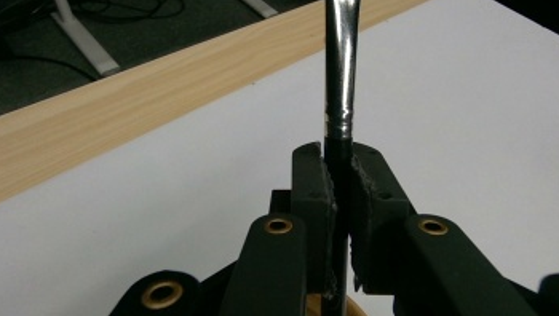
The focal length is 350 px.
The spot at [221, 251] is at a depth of 8.6 in.
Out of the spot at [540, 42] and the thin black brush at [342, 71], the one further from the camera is the spot at [540, 42].
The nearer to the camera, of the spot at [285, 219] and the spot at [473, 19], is the spot at [285, 219].
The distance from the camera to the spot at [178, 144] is 10.5 in.
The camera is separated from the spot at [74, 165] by 10.7 in.
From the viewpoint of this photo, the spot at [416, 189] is 10.3 in away.
